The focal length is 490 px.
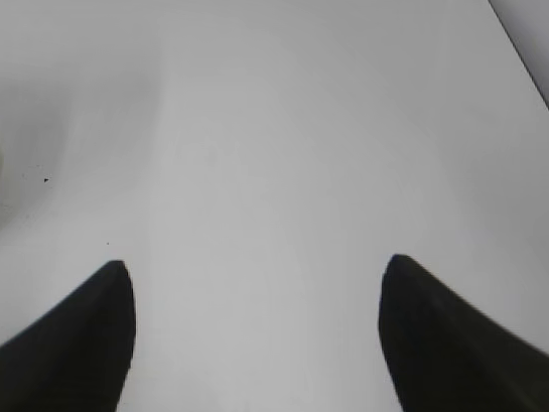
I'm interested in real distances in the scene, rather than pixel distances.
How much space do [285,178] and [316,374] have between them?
158 millimetres

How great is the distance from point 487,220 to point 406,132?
10.3 centimetres

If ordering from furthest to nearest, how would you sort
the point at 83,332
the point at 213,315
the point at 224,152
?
1. the point at 224,152
2. the point at 213,315
3. the point at 83,332

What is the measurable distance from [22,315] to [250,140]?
0.221 m

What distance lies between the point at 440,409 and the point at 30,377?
0.225 feet

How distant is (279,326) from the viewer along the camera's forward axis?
1.118 ft

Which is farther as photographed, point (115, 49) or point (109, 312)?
point (115, 49)

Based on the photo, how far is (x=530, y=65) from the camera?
0.538 metres

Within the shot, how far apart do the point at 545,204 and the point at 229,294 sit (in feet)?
0.851

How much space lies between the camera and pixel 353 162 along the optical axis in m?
0.420

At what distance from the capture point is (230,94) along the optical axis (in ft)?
1.518

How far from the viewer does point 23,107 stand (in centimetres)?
44.9

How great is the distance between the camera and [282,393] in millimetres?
317

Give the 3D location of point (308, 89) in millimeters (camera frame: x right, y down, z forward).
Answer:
(33, -111, 468)

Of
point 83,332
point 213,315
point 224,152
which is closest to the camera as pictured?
point 83,332

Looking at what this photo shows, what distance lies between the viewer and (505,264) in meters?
0.371

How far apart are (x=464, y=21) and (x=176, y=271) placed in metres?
0.403

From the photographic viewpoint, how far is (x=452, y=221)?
390mm

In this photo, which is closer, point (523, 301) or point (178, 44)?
point (523, 301)

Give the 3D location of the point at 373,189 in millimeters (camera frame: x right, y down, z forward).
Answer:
(81, -13, 405)

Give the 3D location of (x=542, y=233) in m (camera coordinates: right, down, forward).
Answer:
(0.205, 0.021, 0.386)

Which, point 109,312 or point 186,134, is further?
point 186,134

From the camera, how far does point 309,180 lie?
40.9cm
